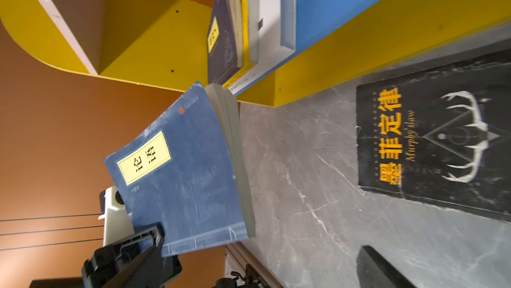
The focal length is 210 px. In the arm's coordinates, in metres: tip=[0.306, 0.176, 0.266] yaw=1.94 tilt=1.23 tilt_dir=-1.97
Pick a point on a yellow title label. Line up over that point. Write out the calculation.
Yellow title label: pixel (144, 158)
Going straight down, the gripper lands at: (485, 221)
Error right in the image ≈ -0.180 m
Error up in the image ≈ 0.061 m
Image right, in the arm's axes = (cos(yaw), sin(yaw)) = (cos(1.94), sin(1.94)) = (-0.361, 0.933)
Image up, in the arm's axes = (-sin(yaw), cos(yaw)) = (-0.933, -0.361)
Move = error right × image right + error up × image up = -0.180 × (-0.361, 0.933) + 0.061 × (-0.933, -0.361) = (0.008, -0.190) m
Goal = tip + move = (0.306, 0.176) + (0.008, -0.190) = (0.314, -0.014) m
Distance to move = √(0.008² + (-0.190)²) = 0.190 m
Already lined up (within 0.02 m)? 0.190 ≥ 0.02, so no
